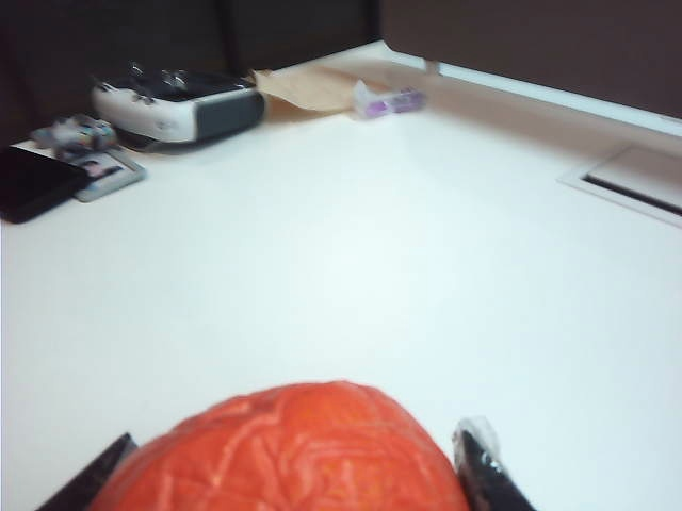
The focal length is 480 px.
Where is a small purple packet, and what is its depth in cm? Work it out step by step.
Pixel: (389, 101)
Edge pixels: (353, 98), (419, 110)
Apparent span = √((419 - 353)² + (110 - 98)²) = 67 px
Real span ≈ 8.3 cm
Depth = focal length · real span / apparent span = 480 · 8.3 / 67 = 59.5 cm
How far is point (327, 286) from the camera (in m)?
0.337
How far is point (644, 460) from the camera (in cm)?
21.8
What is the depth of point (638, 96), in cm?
47.9
